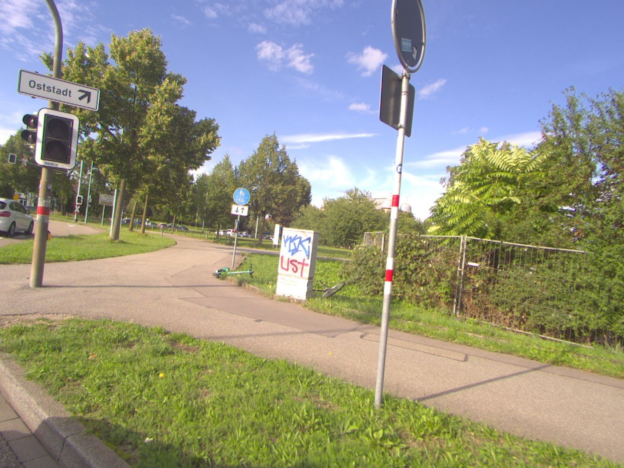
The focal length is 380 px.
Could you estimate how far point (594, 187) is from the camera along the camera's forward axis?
7.77 meters

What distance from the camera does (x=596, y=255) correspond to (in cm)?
755

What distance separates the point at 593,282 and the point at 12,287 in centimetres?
1093

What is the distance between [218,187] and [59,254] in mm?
28650

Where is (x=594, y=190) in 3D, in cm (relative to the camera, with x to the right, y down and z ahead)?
(561, -83, 787)

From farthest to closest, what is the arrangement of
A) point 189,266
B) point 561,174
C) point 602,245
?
1. point 189,266
2. point 561,174
3. point 602,245

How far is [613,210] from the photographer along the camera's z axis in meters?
7.14

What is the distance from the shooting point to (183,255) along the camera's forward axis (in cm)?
1618

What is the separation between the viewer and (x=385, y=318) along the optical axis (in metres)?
7.25

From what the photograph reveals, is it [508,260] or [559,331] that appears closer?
[559,331]

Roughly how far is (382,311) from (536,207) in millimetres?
4174

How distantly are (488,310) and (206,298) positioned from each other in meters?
6.48

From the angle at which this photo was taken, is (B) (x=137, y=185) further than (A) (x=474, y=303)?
Yes

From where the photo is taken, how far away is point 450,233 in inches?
405

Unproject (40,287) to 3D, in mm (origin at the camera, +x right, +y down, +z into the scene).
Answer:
(-5095, 958, 7028)

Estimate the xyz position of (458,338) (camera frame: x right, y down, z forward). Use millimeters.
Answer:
(2491, 1709, 6597)

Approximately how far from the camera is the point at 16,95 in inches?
259

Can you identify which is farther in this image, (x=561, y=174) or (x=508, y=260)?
(x=508, y=260)

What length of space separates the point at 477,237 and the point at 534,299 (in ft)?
6.51

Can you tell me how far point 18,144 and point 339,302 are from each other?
60222 millimetres

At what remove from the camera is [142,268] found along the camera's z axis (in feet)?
36.3

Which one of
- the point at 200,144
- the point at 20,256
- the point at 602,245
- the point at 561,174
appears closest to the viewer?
the point at 602,245

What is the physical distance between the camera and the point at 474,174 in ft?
35.0
